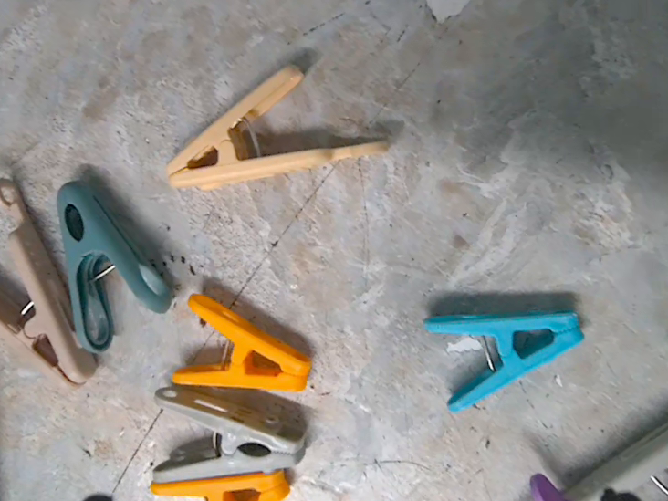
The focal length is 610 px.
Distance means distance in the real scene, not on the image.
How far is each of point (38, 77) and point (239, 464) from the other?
0.154 m

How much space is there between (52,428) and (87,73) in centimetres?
12.7

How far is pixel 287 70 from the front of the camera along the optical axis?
0.204 metres

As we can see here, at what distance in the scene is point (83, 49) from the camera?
22.8 cm

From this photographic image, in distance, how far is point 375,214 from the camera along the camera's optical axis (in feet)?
0.699

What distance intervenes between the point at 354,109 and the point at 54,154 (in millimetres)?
117

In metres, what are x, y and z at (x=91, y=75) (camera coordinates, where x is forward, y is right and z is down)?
(0.228, -0.091, -0.063)

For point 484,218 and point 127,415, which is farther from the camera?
point 127,415

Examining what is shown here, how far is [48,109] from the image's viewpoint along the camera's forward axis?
0.233 meters

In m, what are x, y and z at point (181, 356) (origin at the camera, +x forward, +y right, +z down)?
(0.231, -0.056, 0.035)

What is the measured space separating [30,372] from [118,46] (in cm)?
12.1

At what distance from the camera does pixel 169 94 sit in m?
0.223

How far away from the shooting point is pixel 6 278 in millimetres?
242

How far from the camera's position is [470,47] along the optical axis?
0.663 ft

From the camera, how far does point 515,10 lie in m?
0.198

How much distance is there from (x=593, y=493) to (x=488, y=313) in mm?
58

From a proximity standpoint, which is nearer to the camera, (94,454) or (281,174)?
(281,174)

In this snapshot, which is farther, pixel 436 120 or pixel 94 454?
pixel 94 454

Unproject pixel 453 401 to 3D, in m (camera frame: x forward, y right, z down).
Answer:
(0.207, 0.039, 0.044)

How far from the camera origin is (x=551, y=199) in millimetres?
202

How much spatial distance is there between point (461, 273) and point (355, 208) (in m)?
0.041
